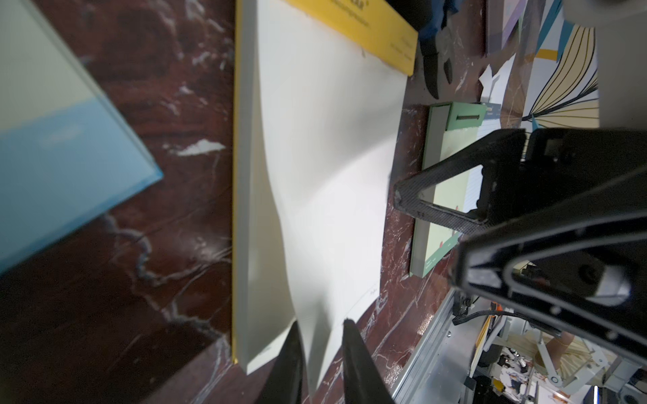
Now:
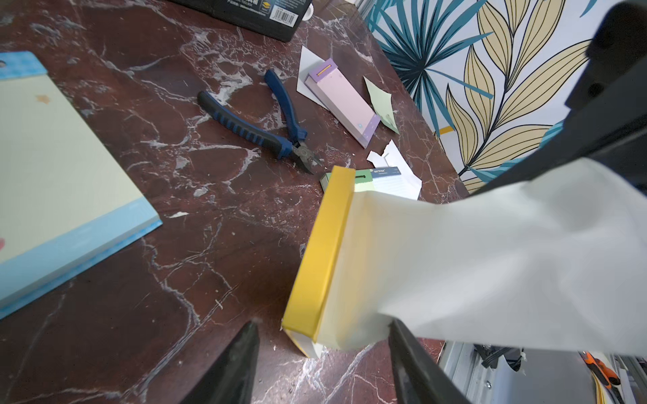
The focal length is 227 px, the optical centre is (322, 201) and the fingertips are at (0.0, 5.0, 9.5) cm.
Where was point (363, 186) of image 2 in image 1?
[468, 132]
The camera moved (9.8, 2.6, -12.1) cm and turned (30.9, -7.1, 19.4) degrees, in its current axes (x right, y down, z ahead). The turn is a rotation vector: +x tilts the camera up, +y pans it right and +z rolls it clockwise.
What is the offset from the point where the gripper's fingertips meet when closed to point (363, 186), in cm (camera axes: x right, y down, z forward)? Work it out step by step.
Same point in image 1: (468, 132)
Lens distortion: small
Corrected for the turn = (468, 132) rotated by (-30.9, 7.1, -19.4) degrees = (487, 204)
Shift in x = 487 - 363 = 124 px
Pixels from centre = 487 - 322 = 165 px
Depth = (focal length * move right - pixels from centre * move ahead) / shift = (227 * 9.8 - 165 * (-12.1)) / 124 = (2224.6 - (-1996.5)) / 124 = 4221.1 / 124 = 34.0 cm
Right of the camera: about 6.2 cm
Down from the camera: about -2.1 cm
From the fingertips = (right, down, depth) - fingertips = (6.2, -2.1, 34.0) - (0.0, 5.0, 9.5) = (6.2, -7.1, 24.5) cm
Is that point where the fingertips would close? no
